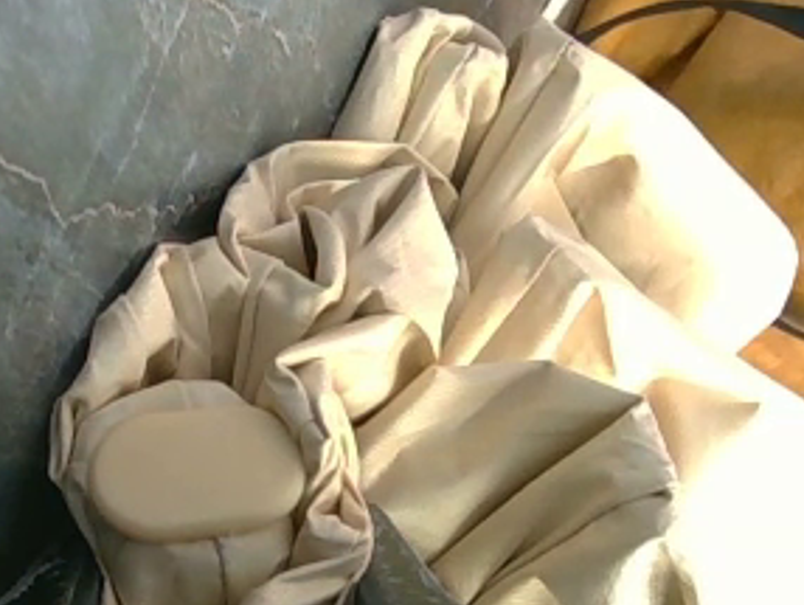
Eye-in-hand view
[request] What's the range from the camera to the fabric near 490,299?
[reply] 16 centimeters.
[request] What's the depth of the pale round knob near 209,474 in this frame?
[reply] 11 centimeters.
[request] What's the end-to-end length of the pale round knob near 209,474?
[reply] 2 centimeters.
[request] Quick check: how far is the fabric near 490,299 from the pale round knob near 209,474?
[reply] 6 centimeters.
